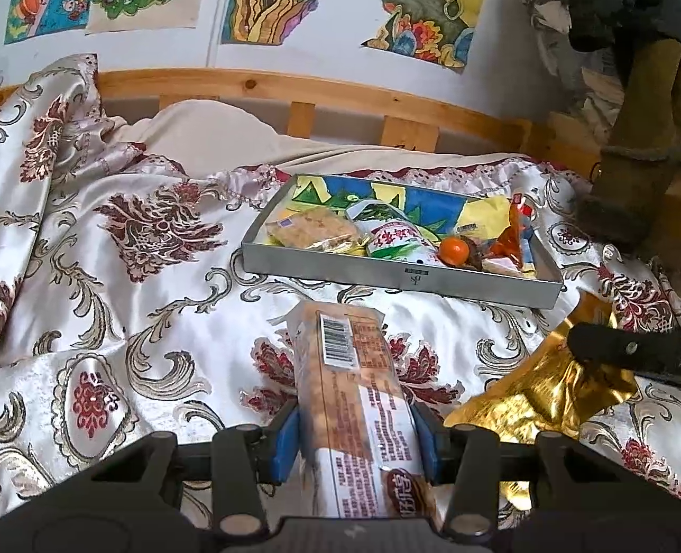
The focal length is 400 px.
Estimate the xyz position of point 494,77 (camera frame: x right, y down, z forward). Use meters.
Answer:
(0.346, -0.467, 0.773)

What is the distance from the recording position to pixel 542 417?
0.17 metres

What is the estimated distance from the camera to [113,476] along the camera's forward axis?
0.07 metres

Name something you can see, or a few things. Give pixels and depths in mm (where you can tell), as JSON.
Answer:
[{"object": "bedspread", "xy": [89, 277], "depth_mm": 287}, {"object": "green-and-white bag", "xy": [395, 242], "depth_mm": 437}, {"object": "cracker packet", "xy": [316, 229], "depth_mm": 437}, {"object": "long clear-wrapped cracker pack", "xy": [353, 398]}]

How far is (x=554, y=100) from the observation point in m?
0.81

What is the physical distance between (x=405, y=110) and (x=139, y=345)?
26.21 inches

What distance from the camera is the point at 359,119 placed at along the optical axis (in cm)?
74.2

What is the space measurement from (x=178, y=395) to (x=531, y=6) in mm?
890

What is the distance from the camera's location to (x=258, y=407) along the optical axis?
9.85 inches

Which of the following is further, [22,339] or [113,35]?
[113,35]

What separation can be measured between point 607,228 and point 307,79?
1.889ft

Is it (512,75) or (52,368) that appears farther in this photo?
(512,75)

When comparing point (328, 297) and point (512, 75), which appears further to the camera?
point (512, 75)

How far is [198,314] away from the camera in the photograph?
0.32 metres

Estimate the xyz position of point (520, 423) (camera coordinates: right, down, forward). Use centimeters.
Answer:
(9.2, 7.4, 17.5)

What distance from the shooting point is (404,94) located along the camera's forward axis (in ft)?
2.36

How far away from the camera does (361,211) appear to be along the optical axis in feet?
1.64

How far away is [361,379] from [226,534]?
85 millimetres
